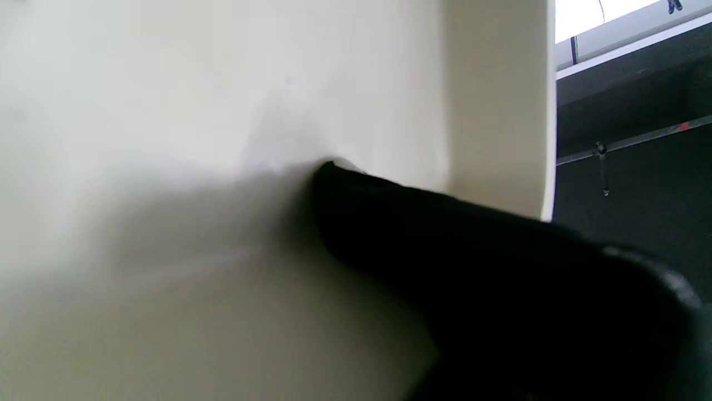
Depth estimate for the point at column 697, row 262, please.
Answer:
It's 2.07 meters away.
The point at column 575, row 160 to the point at column 626, row 126, how far?
Answer:
About 0.51 meters.
Check: the point at column 626, row 126 nearer than 2 meters to camera? Write 1 for yes and 0 for no.
Answer:
0
is the camera less than 6 meters away from the point at column 681, row 112
Write 1 for yes and 0 for no.
Answer:
1
How far does the point at column 573, row 153 lie from the point of view of this shot?
Answer:
2.68 meters, roughly.
The point at column 575, row 160 is how far from the camera?
Answer:
Around 2.58 meters.
